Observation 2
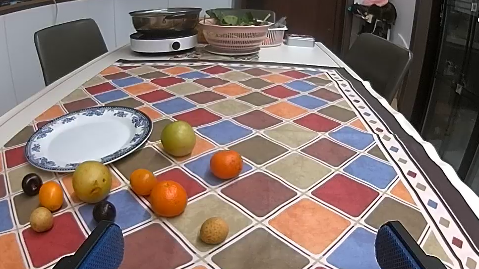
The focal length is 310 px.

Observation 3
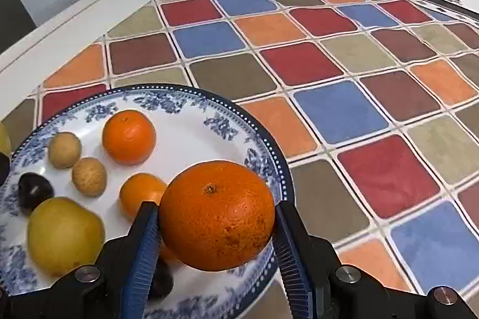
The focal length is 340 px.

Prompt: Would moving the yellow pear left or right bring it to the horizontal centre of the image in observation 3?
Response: right

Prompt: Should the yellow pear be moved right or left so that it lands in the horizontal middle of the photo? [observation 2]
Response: right

